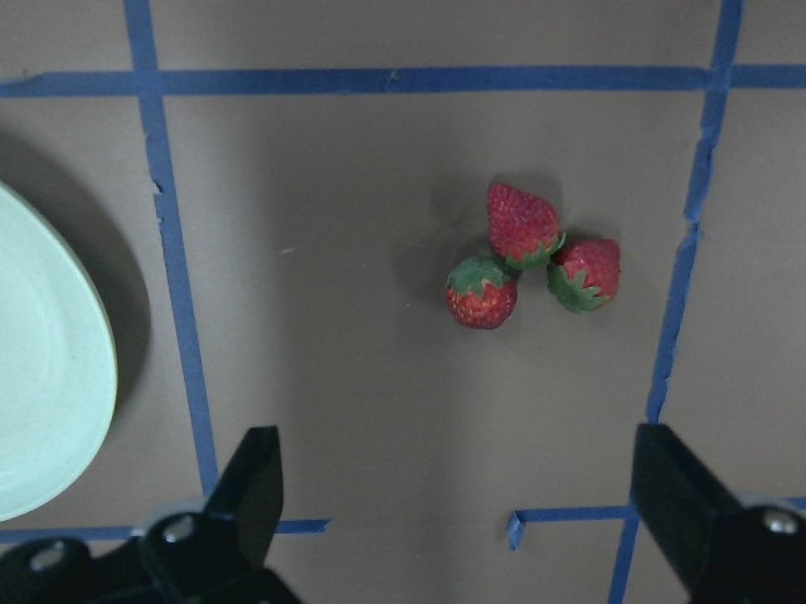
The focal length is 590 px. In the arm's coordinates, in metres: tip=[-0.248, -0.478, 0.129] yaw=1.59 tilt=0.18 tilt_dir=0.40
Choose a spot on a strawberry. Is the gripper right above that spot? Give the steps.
Strawberry: pixel (482, 290)
Going straight down, the gripper lands at: (423, 282)
Offset right in the picture ≈ 0.024 m
Offset up in the picture ≈ 0.006 m
Picture right, in the arm's axes = (cos(yaw), sin(yaw)) = (cos(1.59), sin(1.59)) = (-0.019, 1.000)
Picture up, in the arm's axes = (-sin(yaw), cos(yaw)) = (-1.000, -0.019)
Move = offset right * picture right + offset up * picture up = 0.024 * (-0.019, 1.000) + 0.006 * (-1.000, -0.019) = (-0.006, 0.024) m
Goal = tip + move = (-0.248, -0.478) + (-0.006, 0.024) = (-0.254, -0.454) m
Length of the move = sqrt((-0.006)^2 + 0.024^2) = 0.025 m
Lined up (within 0.02 m)? 0.025 >= 0.02, so no
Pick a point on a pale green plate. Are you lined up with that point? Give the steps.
Pale green plate: pixel (57, 346)
Going straight down, the gripper lands at: (423, 282)
Offset right in the picture ≈ -0.170 m
Offset up in the picture ≈ -0.021 m
Picture right, in the arm's axes = (cos(yaw), sin(yaw)) = (cos(1.59), sin(1.59)) = (-0.019, 1.000)
Picture up, in the arm's axes = (-sin(yaw), cos(yaw)) = (-1.000, -0.019)
Move = offset right * picture right + offset up * picture up = -0.170 * (-0.019, 1.000) + (-0.021) * (-1.000, -0.019) = (0.024, -0.170) m
Goal = tip + move = (-0.248, -0.478) + (0.024, -0.170) = (-0.224, -0.648) m
Length of the move = sqrt(0.024^2 + (-0.170)^2) = 0.172 m
Lined up (within 0.02 m)? 0.172 >= 0.02, so no
